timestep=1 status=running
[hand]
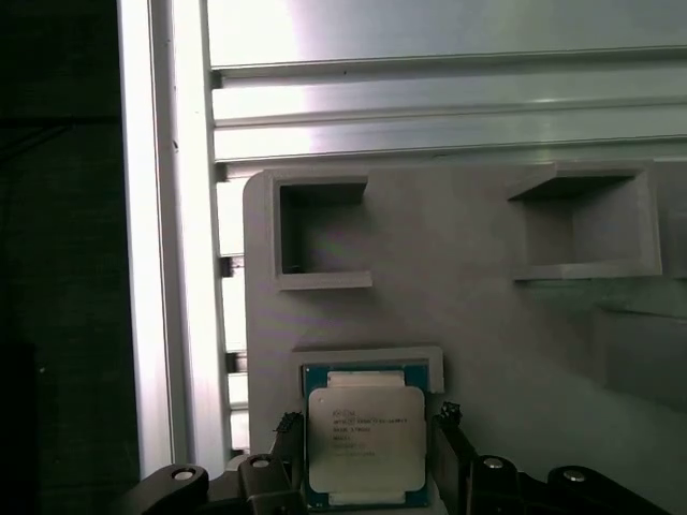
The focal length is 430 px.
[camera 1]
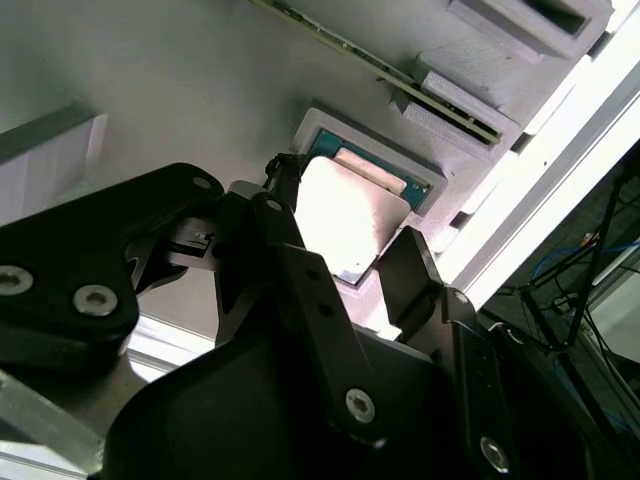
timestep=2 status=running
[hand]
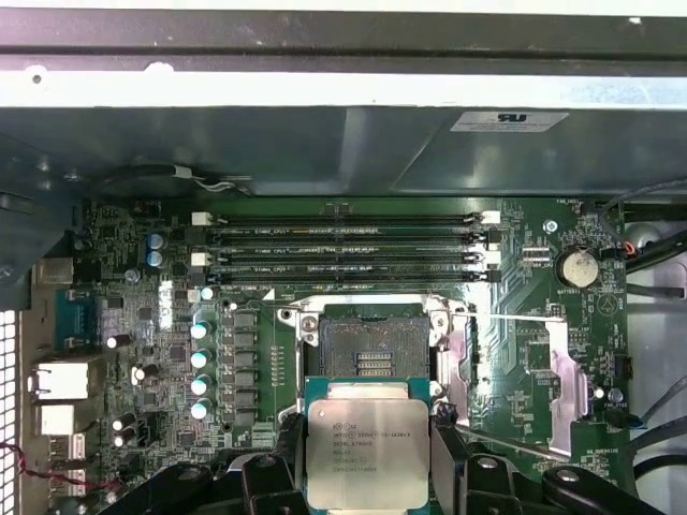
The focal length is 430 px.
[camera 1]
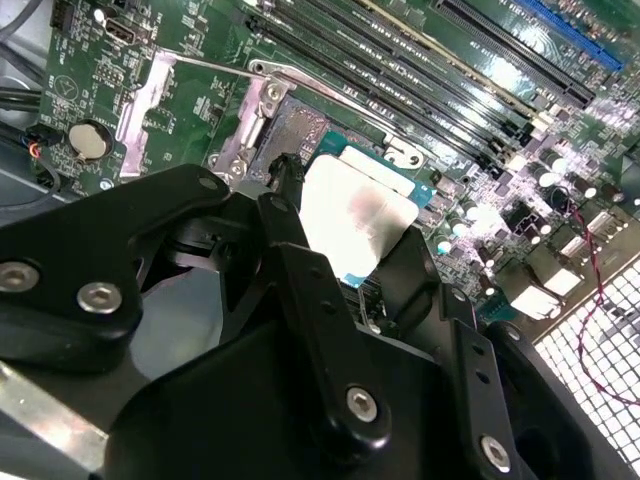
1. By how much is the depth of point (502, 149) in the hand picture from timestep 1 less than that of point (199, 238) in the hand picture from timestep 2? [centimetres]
3.2 cm
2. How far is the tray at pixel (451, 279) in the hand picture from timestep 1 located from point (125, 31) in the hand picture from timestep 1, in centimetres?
17.3 cm
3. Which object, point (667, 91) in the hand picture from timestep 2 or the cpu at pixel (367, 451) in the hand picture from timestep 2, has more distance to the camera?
the cpu at pixel (367, 451) in the hand picture from timestep 2
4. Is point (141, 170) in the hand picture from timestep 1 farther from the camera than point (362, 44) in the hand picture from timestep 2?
yes
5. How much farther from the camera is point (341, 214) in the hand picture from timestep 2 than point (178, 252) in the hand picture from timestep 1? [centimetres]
5.1 cm
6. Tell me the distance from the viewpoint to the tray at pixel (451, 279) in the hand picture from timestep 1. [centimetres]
17.3 cm
